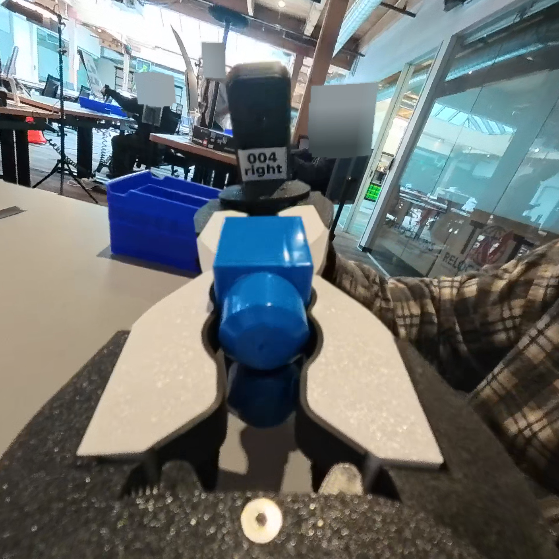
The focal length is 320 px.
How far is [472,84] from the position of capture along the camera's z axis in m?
3.194

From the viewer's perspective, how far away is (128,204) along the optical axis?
44.7 cm

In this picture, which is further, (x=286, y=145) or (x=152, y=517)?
(x=286, y=145)

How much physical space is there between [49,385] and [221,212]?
0.617ft

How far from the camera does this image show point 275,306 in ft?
0.288

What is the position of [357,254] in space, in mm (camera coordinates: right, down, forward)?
(1002, -311, 4257)

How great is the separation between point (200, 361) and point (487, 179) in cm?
324.0

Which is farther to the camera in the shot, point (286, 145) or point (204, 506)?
point (286, 145)

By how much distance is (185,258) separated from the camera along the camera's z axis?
492 mm

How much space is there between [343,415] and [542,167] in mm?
2911

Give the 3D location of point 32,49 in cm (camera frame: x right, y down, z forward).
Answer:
(-380.8, -350.3, 499.2)

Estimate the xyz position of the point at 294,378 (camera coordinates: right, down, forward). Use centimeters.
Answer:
(0.5, 3.3, 10.3)

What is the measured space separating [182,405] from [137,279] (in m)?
0.401

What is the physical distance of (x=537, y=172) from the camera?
230.2 cm

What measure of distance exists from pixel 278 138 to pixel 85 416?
0.237 metres

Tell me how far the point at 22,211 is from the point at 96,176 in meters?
4.100

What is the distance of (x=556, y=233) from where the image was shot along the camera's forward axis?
2.090m

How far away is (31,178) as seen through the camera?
323.3 centimetres

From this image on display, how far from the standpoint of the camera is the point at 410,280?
467 millimetres

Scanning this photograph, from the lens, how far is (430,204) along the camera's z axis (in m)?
3.464
